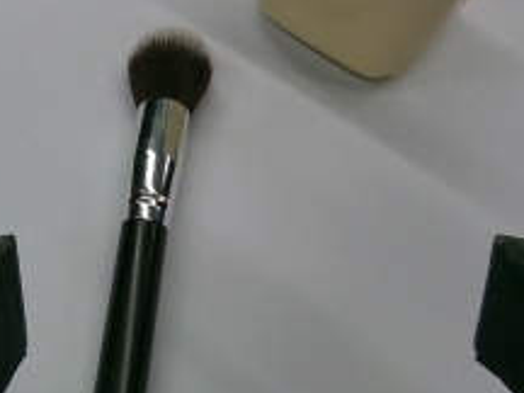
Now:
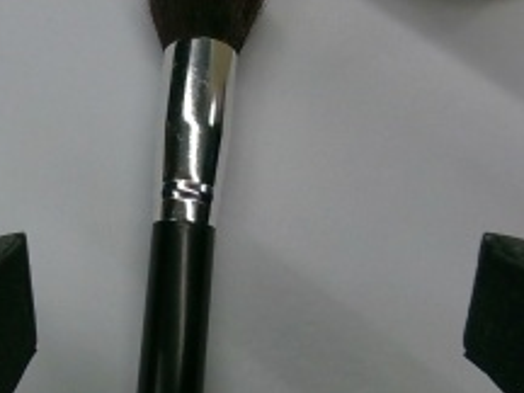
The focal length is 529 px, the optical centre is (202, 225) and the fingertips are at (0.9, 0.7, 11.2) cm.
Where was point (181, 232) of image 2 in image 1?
[138, 227]
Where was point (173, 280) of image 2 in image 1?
[133, 262]
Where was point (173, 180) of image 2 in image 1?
[137, 192]
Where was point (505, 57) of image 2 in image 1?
[390, 125]
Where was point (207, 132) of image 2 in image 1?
[164, 160]
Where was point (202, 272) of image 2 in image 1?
[155, 261]
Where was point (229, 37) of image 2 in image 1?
[183, 100]
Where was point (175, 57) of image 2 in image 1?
[145, 111]
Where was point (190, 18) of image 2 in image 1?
[156, 85]
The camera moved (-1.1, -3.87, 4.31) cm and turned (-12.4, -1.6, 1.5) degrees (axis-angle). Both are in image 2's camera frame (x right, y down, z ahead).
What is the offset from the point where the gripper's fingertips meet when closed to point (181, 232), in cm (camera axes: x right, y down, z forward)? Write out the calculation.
Match in image 1: (138, 227)
Lens distortion: small
With the camera's turn undone = (138, 227) rotated by (12.4, 1.6, -1.5) degrees = (150, 113)
Shift in y = 113 - 232 = -119 px
Pixels from centre = 113 - 225 = -112 px
Depth = (focal length · move down - pixels from centre · move ahead) / shift = (529 · (-3.87) - (-112) · 4.31) / (-119) = (-2047.23 - (-482.72)) / (-119) = -1564.51 / (-119) = 13.1 cm
Right of the camera = (x - centre x) · depth / focal length = (181 - 202) · 13.1 / 529 = -0.5 cm
Down from the camera = (y - centre y) · depth / focal length = (232 - 225) · 13.1 / 529 = 0.2 cm
From the fingertips = (right, down, depth) - fingertips = (-0.5, 0.2, 13.1) - (0.9, 0.7, 11.2) = (-1.4, -0.5, 1.9) cm
Would closing now pinch that exact spot? no
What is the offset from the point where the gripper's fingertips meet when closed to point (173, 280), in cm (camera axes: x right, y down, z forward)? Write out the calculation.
Match in image 1: (133, 262)
Lens distortion: small
With the camera's turn undone = (133, 262) rotated by (12.4, 1.6, -1.5) degrees = (147, 149)
Shift in y = 149 - 280 = -131 px
Pixels from centre = 149 - 225 = -76 px
Depth = (focal length · move down - pixels from centre · move ahead) / shift = (529 · (-3.87) - (-76) · 4.31) / (-131) = (-2047.23 - (-327.56)) / (-131) = -1719.67 / (-131) = 13.1 cm
Right of the camera = (x - centre x) · depth / focal length = (173 - 202) · 13.1 / 529 = -0.7 cm
Down from the camera = (y - centre y) · depth / focal length = (280 - 225) · 13.1 / 529 = 1.4 cm
From the fingertips = (right, down, depth) - fingertips = (-0.7, 1.4, 13.1) - (0.9, 0.7, 11.2) = (-1.6, 0.7, 1.9) cm
Would closing now pinch that exact spot? no
